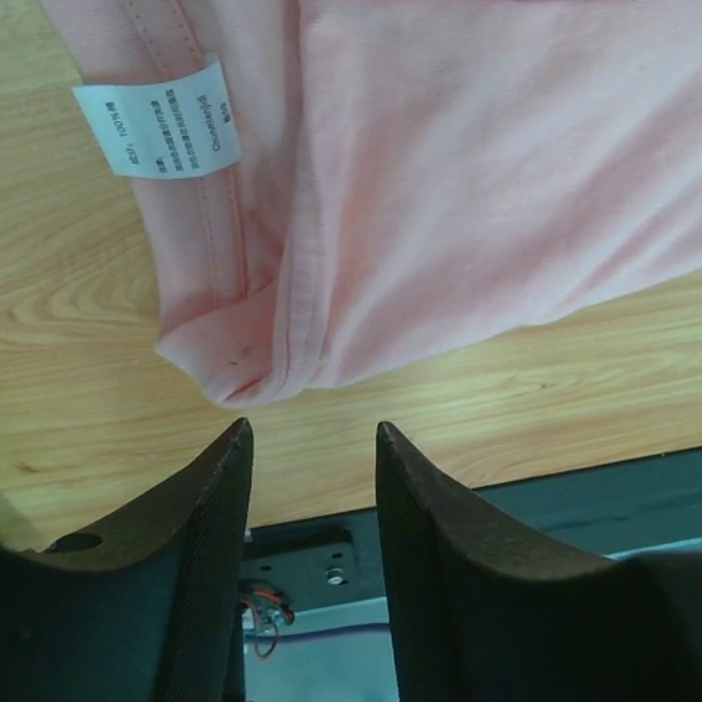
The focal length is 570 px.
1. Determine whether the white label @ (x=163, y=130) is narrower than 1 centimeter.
no
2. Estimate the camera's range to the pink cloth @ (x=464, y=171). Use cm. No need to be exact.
15 centimeters
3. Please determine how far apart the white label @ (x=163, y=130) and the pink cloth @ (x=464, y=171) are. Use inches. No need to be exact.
3 inches
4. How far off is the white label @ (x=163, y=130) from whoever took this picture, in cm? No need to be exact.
14 centimeters
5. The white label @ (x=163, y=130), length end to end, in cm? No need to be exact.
3 centimeters
